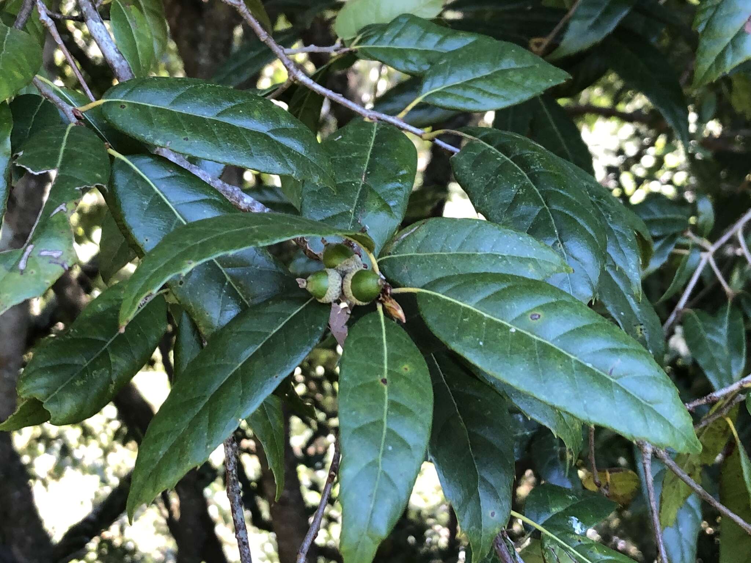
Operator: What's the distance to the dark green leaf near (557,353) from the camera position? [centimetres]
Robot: 24.1
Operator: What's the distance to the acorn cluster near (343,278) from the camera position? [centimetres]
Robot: 27.9
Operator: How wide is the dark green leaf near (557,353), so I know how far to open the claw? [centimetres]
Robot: 3.4
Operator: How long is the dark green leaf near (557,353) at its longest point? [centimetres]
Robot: 10.4
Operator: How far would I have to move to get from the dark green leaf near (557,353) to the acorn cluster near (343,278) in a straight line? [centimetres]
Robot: 8.6
